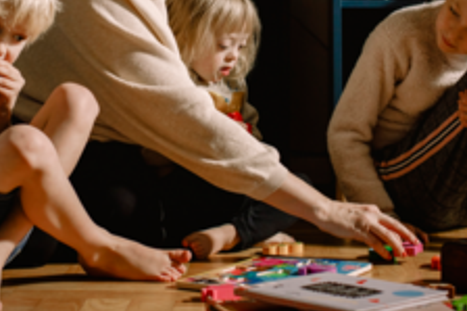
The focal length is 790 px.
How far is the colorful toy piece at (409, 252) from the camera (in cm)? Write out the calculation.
Edges: (369, 259), (423, 248)
Real size ≈ 9.6 cm
Size in pixels = √((423 − 369)² + (259 − 248)²) = 55 px
Depth = focal length × real size / size in pixels = 790 × 9.6 / 55 = 137.9 cm
